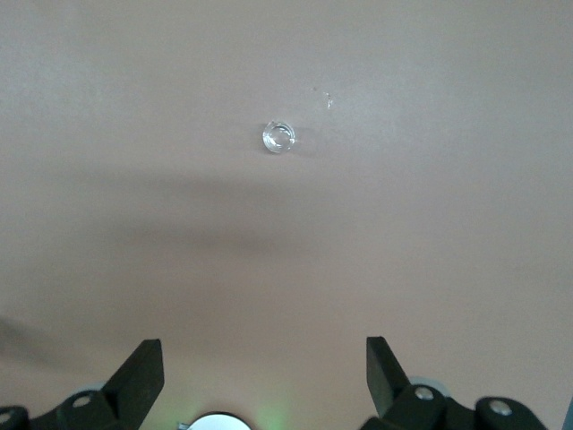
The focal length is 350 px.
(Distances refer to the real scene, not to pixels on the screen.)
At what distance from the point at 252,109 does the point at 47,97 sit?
1.137 ft

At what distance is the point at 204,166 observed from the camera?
59.5cm

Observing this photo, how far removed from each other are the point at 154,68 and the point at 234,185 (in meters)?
0.230

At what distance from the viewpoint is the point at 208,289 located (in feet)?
2.114

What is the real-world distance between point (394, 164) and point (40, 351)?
0.767 metres

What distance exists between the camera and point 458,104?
1.849 feet

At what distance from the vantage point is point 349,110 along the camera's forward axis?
1.869 ft

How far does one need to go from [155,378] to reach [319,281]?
509 millimetres

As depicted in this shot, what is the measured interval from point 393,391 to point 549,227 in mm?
647

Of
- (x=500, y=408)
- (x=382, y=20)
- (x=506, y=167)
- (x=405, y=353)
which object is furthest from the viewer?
(x=405, y=353)

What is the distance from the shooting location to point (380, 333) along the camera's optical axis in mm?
654

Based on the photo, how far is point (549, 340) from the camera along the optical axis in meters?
0.648

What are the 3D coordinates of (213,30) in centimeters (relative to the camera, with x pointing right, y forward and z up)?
(-12.0, 54.9, 29.6)

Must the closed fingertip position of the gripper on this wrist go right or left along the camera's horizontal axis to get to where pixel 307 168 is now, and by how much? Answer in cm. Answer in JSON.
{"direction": "right", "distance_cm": 4.3}

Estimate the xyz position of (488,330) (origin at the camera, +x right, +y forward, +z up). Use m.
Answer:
(0.377, 0.647, -0.214)

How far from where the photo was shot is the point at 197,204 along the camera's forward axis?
0.610 metres

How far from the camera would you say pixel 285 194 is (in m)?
0.603

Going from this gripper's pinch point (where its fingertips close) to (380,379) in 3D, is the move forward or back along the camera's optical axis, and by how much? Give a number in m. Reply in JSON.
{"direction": "back", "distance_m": 0.038}

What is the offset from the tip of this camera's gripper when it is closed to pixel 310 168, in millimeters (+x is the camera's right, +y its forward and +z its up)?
(48, 428, 141)

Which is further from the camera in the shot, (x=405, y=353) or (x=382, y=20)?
(x=405, y=353)

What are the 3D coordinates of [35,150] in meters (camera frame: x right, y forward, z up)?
(-0.441, 0.597, 0.114)

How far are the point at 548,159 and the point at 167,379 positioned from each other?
807 millimetres

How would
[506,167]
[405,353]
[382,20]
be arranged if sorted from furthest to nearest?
[405,353], [506,167], [382,20]

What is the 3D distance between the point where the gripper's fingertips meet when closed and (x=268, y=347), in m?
0.539

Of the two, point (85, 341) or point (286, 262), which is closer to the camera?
point (286, 262)

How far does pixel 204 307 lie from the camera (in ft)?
2.140

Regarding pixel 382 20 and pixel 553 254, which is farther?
pixel 553 254
